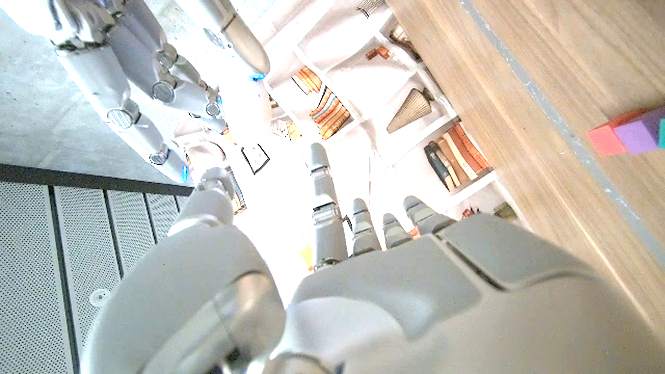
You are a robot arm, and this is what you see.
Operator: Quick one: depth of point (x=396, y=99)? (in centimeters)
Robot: Roughly 64 centimeters.
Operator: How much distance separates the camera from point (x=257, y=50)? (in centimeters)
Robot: 14 centimeters from the camera.
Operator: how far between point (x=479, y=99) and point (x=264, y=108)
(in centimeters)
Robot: Close to 46 centimeters.
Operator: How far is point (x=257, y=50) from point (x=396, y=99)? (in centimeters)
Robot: ~57 centimeters
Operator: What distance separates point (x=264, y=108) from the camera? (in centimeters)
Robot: 16 centimeters.
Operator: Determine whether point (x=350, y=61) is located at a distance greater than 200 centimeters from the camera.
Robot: No.
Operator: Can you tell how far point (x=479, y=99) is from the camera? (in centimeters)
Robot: 44 centimeters.
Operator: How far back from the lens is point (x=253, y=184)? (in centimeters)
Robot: The camera is 79 centimeters from point (x=253, y=184).
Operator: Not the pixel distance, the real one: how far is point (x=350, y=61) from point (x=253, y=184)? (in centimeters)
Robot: Around 47 centimeters.
